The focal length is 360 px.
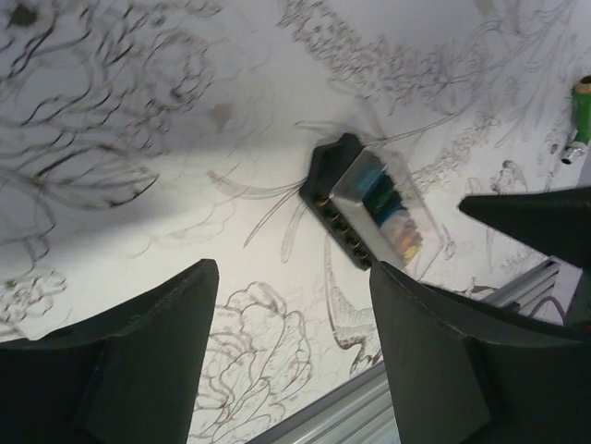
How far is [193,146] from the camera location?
166 mm

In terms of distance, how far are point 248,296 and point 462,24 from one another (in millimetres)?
247

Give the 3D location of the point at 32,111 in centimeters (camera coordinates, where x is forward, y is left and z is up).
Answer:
(12.6, 9.2, 3.9)

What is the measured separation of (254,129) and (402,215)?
4.23 inches

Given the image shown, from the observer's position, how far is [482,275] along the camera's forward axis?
1.470ft

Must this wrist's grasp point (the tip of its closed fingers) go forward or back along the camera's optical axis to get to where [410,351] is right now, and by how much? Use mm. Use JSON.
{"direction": "back", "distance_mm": 51}

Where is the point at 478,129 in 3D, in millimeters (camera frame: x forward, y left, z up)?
(328, -167, 86)

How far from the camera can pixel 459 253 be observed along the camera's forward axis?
1.264 feet

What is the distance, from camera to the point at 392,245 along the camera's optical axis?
0.229 m

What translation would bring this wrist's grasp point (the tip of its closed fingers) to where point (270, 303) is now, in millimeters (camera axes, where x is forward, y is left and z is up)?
(80, 10, -33)

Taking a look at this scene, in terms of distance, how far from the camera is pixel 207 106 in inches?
6.46

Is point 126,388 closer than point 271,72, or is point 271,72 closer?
point 126,388

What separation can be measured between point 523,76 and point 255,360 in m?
0.361

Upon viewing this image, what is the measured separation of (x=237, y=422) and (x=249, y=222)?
14.4cm

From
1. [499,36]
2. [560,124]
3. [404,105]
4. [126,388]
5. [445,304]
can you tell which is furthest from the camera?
[560,124]

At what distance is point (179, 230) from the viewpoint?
0.573 ft

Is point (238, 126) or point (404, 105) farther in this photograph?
point (404, 105)

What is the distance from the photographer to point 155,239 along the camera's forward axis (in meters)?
0.169

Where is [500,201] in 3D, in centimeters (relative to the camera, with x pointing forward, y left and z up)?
(20.6, -11.8, 1.3)

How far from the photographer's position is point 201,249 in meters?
0.186

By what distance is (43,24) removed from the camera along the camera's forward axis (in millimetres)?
120

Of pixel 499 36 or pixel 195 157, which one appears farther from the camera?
pixel 499 36

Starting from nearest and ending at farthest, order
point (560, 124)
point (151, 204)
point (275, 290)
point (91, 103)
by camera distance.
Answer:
point (91, 103)
point (151, 204)
point (275, 290)
point (560, 124)

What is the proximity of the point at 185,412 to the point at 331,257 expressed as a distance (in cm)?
16.0

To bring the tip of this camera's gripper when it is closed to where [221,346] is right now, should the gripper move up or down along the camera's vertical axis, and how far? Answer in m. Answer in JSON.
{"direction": "down", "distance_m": 0.055}

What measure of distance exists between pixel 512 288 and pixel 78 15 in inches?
24.07

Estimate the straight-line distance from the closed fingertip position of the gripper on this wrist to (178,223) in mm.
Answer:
58
